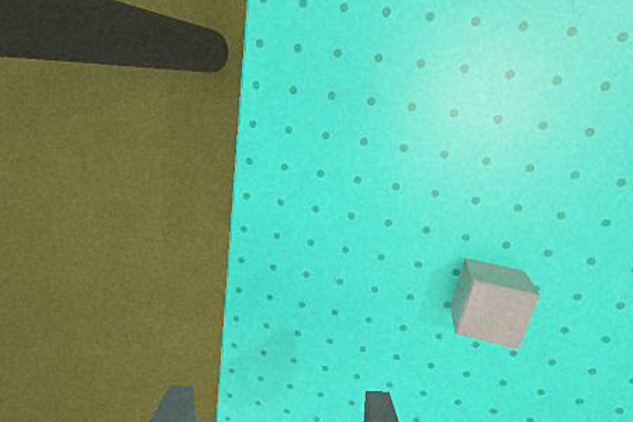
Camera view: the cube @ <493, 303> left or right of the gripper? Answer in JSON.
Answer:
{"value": "right"}
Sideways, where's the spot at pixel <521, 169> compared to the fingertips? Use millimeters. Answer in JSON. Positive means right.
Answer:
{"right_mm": 111}
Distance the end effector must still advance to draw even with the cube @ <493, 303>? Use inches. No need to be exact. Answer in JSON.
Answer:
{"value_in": 2}
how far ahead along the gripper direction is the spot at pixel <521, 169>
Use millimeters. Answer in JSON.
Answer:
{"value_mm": 75}
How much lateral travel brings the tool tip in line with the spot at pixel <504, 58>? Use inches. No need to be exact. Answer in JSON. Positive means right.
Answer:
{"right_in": 4}
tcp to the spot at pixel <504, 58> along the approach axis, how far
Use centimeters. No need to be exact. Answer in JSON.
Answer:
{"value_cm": 8}
